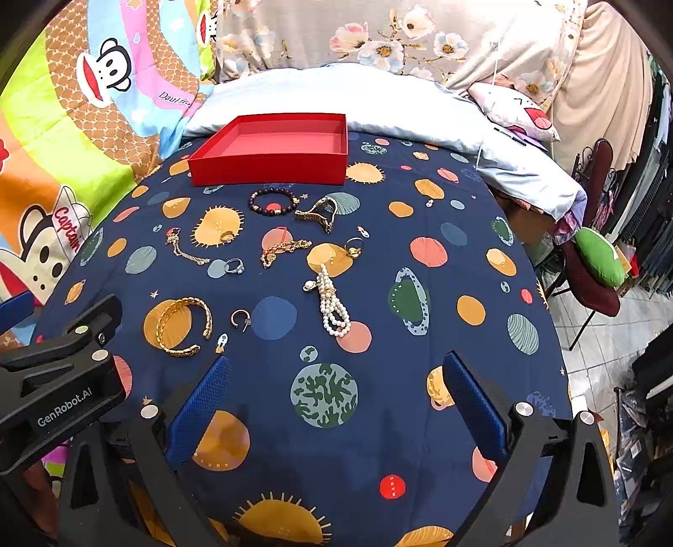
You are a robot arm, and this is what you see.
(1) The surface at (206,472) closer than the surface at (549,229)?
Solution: Yep
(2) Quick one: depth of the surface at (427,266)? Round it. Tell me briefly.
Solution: Maybe 27 cm.
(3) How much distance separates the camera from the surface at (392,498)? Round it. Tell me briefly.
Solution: Roughly 13 cm.
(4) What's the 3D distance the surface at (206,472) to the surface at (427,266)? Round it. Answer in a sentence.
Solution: I get 28 cm.
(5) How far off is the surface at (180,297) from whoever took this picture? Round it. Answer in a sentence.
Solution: It's about 22 cm away.
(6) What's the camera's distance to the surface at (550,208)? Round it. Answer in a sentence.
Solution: The camera is 52 cm from the surface at (550,208).
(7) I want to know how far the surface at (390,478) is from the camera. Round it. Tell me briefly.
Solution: Roughly 14 cm from the viewpoint.
